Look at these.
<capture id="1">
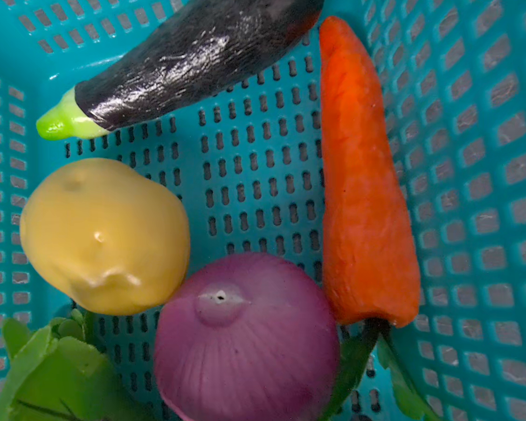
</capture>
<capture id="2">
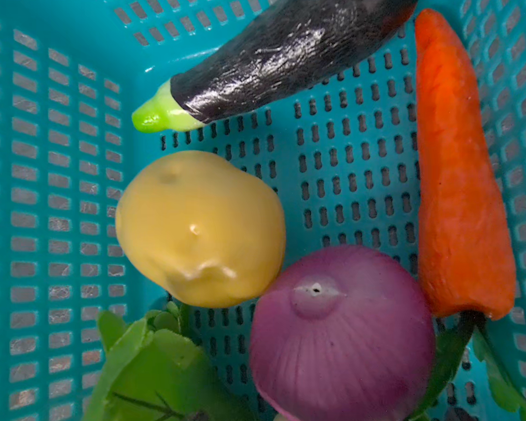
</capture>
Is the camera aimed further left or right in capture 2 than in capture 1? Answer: Left.
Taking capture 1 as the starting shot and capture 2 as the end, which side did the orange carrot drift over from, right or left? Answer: Left.
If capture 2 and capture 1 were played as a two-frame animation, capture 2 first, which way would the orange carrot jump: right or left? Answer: Left.
